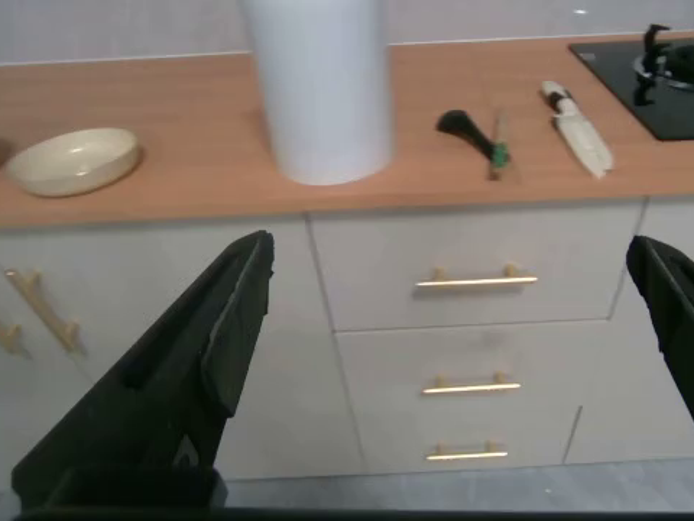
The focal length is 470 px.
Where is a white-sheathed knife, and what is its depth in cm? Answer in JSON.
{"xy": [574, 129], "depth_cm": 52.1}
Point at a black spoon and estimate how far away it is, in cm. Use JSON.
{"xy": [463, 129], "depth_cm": 52.2}
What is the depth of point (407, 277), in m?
0.533
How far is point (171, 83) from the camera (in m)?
0.736
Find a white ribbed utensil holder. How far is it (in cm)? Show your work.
Pixel: (320, 87)
Endpoints: (263, 94), (389, 86)
Size in the image = √((389 - 263)² + (94 - 86)²) = 126 px
Real size ≈ 11.6 cm
Depth = focal length · real size / size in the image = 470 · 11.6 / 126 = 43.3 cm
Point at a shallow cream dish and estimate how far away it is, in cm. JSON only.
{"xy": [75, 159], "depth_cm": 52.3}
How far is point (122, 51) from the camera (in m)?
0.860
